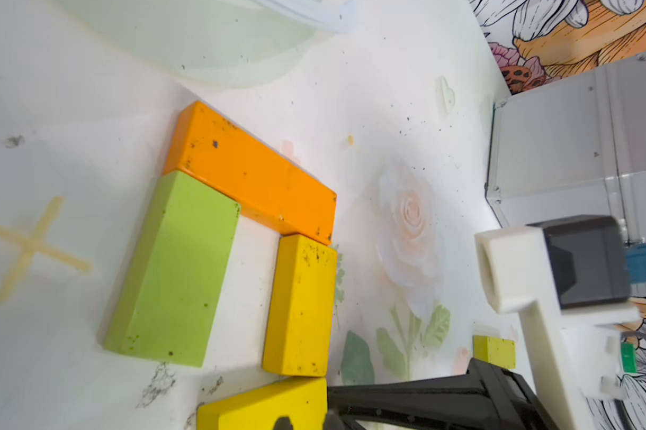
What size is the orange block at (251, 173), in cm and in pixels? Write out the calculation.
Real span ≈ 8.4 cm
Edges: (174, 133), (334, 217)
Span in the image = √((334 - 174)² + (217 - 133)²) = 181 px
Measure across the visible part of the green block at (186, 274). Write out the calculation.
Real span ≈ 3.1 cm
Edges: (132, 257), (221, 286)
Span in the image = √((221 - 132)² + (286 - 257)²) = 94 px
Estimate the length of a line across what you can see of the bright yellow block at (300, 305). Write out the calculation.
Real span ≈ 3.1 cm
Edges: (270, 302), (332, 309)
Span in the image = √((332 - 270)² + (309 - 302)²) = 62 px
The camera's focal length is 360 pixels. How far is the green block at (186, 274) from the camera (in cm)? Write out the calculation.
Distance from the camera = focal length · real span / span in the image = 360 · 3.1 / 94 = 11.9 cm
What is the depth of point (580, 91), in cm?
40.8
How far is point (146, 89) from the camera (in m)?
0.135
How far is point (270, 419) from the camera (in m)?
0.146
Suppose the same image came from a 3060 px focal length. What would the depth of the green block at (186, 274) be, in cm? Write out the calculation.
Distance from the camera = focal length · real span / span in the image = 3060 · 3.1 / 94 = 100.9 cm
